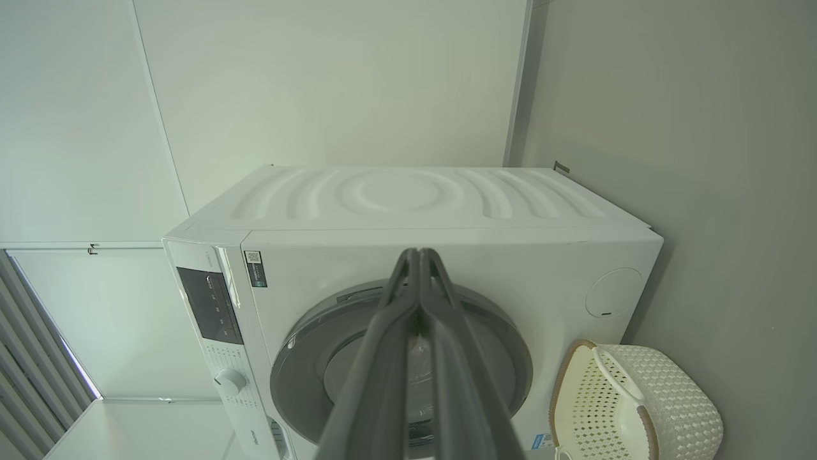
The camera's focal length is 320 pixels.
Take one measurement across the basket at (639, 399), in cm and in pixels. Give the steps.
Physical size ≈ 26.3 cm
Opposite edges: (551, 399), (708, 399)
Size in the image = 708 - 551 = 157 px
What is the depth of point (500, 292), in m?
0.53
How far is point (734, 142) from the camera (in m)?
0.43
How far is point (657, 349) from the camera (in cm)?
55.9
